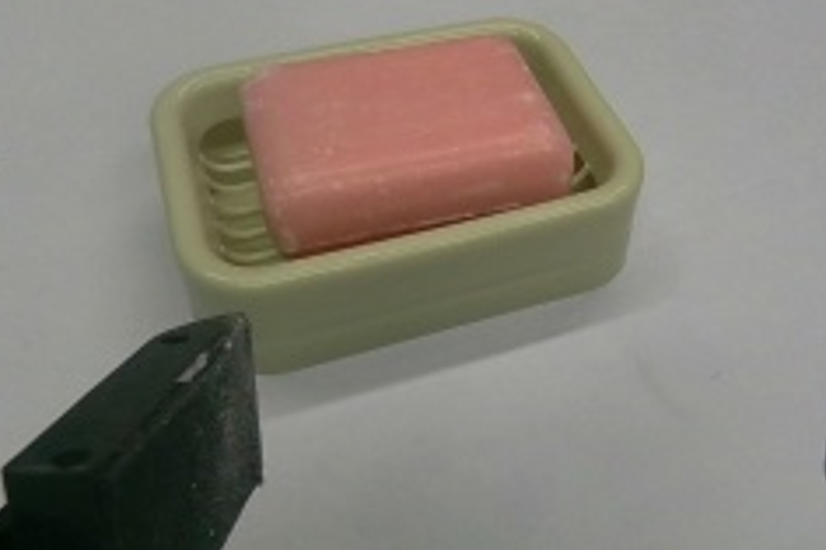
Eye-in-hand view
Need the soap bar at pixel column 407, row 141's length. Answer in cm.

7.4 cm

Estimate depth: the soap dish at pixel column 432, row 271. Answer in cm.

18.6 cm

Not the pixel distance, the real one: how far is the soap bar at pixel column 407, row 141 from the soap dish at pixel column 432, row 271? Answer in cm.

3.1 cm

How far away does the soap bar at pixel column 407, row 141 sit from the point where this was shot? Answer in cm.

18.2 cm

